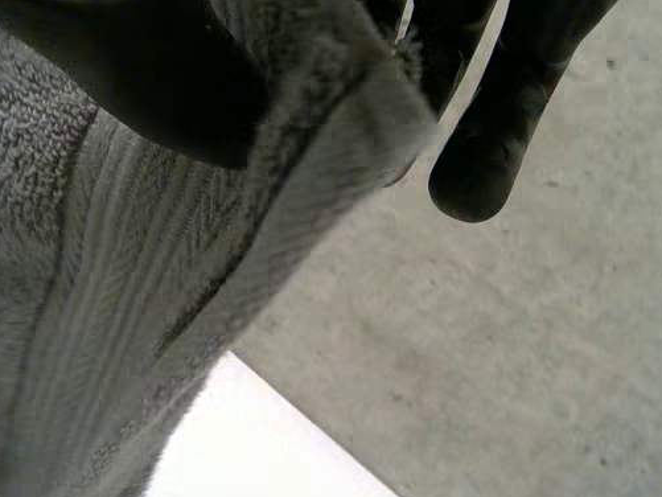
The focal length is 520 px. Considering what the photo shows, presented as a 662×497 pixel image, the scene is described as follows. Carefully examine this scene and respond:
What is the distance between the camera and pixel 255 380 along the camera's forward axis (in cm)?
74.5

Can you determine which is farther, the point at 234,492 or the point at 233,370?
the point at 233,370

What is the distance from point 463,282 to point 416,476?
269 mm

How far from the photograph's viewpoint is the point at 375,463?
2.378 ft

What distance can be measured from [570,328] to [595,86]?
0.289 metres

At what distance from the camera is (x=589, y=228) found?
63.0 centimetres

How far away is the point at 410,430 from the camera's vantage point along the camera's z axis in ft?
2.326

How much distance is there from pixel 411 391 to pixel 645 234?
34.1cm

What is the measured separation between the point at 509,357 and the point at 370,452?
229mm

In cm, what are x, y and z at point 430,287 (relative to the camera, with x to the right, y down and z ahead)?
(12.8, 5.0, 68.7)

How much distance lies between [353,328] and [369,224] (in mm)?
144

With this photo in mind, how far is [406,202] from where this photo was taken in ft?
2.252

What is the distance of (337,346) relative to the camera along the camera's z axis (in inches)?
28.65

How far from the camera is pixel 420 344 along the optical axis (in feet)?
2.283

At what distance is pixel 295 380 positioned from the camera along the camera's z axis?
2.456ft

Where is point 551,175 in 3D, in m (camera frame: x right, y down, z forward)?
(0.266, -0.089, 0.638)

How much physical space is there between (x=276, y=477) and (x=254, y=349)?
0.624 ft

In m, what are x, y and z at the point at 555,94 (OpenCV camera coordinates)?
(0.270, -0.185, 0.628)

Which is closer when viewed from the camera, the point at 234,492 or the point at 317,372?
the point at 234,492

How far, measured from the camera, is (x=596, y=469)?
2.128ft
